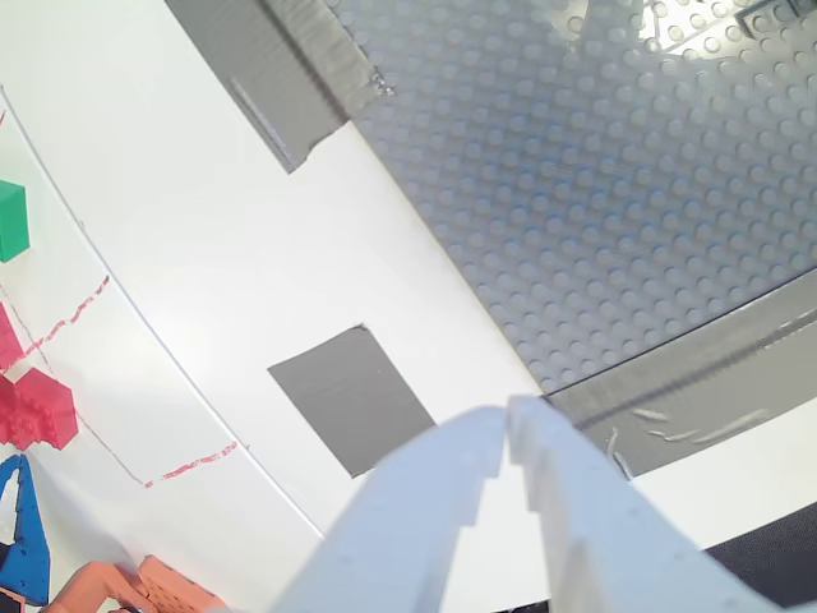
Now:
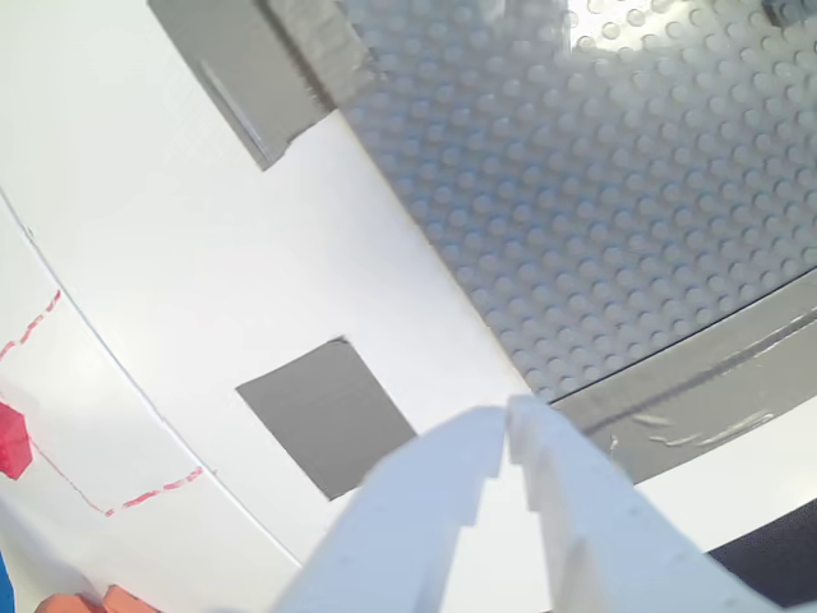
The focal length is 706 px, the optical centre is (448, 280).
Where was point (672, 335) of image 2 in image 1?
[664, 334]
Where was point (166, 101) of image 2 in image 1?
[201, 109]
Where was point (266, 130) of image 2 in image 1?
[289, 138]
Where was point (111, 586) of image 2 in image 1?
[147, 556]
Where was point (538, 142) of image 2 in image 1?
[532, 150]
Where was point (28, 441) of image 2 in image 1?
[75, 414]
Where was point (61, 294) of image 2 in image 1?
[110, 278]
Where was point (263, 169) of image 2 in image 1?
[288, 172]
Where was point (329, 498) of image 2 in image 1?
[352, 476]
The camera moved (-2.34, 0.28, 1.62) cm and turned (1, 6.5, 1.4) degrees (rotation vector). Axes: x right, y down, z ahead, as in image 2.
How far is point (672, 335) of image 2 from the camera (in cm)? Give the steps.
Same point in image 1: (664, 334)
Lens distortion: too large to triangulate
Depth ≈ 20.5 cm
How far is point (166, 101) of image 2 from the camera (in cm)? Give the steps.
Same point in image 1: (201, 109)
Lens distortion: too large to triangulate
Depth ≈ 19.8 cm
